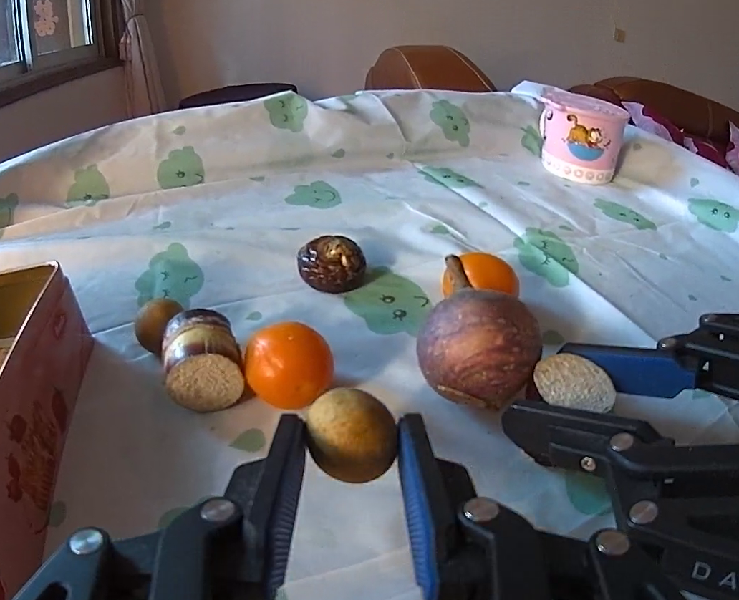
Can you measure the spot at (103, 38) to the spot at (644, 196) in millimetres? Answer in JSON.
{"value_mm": 2371}

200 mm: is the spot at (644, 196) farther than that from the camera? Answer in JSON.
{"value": true}

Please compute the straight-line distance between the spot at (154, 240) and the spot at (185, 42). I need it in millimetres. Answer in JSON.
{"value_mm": 2443}

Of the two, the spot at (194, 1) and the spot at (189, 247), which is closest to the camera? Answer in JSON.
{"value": "spot at (189, 247)"}

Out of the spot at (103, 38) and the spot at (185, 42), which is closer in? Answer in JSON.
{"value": "spot at (103, 38)"}

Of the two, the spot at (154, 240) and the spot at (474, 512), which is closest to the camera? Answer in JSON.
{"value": "spot at (474, 512)"}

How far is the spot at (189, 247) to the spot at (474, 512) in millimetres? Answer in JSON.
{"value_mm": 247}

